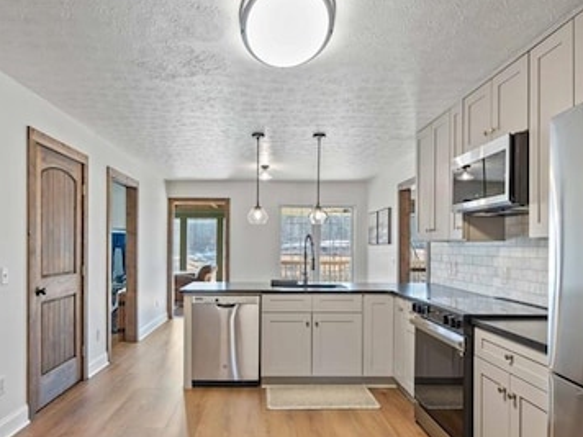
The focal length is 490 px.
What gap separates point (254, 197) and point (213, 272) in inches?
105

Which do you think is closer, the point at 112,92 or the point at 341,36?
the point at 341,36

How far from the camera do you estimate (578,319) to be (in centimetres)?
163

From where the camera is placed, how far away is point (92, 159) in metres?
4.82

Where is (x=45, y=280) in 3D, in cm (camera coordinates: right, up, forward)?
(-193, -49, 374)

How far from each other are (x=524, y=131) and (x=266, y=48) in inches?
63.4

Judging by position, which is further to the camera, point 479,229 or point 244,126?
point 244,126

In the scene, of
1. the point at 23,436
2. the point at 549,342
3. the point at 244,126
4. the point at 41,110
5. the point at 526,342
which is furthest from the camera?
the point at 244,126

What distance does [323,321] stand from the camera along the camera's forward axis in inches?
174

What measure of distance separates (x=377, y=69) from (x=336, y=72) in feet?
0.82

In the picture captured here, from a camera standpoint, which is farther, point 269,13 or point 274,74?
point 274,74

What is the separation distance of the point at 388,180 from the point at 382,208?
453 millimetres

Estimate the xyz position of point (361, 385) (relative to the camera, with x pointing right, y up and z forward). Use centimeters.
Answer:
(63, -153, 442)

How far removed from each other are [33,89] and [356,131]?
2713 millimetres

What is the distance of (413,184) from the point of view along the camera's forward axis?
571cm

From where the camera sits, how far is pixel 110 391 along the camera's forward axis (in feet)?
13.5

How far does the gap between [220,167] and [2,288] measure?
12.6 ft

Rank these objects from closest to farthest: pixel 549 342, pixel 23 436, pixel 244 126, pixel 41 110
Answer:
pixel 549 342 < pixel 23 436 < pixel 41 110 < pixel 244 126

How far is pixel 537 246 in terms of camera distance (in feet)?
10.4

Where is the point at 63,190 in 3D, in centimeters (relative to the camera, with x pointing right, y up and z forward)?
(-195, 23, 413)

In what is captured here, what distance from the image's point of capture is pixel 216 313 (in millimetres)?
4370

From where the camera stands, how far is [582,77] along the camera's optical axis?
7.78ft

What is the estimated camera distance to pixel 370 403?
392 cm
